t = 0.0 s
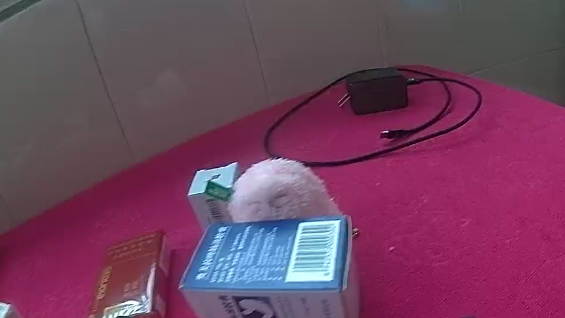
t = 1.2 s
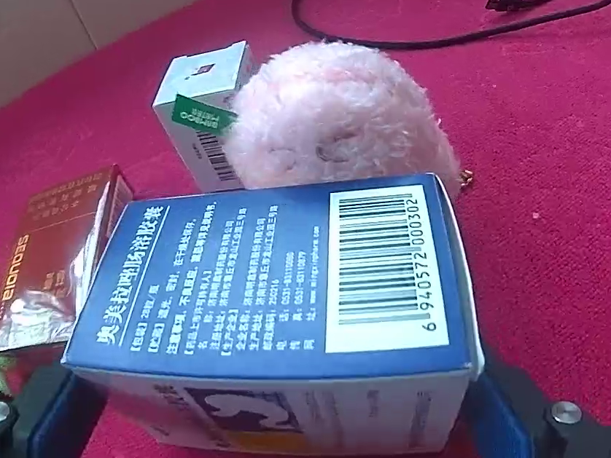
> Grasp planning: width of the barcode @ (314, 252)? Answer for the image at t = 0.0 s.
21 millimetres
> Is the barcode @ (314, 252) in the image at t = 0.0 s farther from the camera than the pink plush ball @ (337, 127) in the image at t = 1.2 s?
yep
